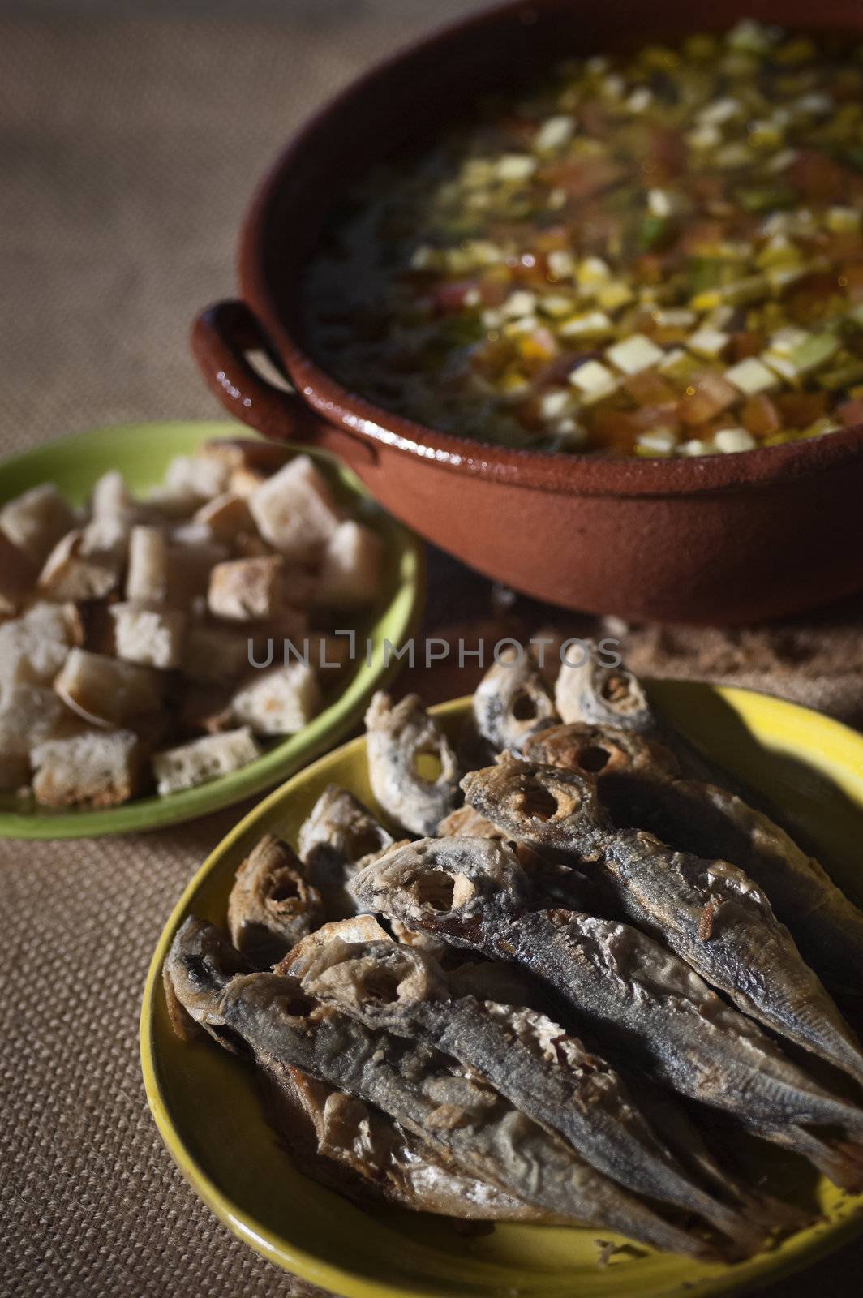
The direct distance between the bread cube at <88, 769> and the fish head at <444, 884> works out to 11 centimetres.
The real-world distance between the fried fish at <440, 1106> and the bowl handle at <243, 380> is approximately 18 centimetres.
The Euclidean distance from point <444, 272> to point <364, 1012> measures 21 centimetres.
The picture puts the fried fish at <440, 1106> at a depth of 33 centimetres.
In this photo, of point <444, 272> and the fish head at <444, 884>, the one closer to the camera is the fish head at <444, 884>.
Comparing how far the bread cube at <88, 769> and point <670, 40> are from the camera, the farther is point <670, 40>.
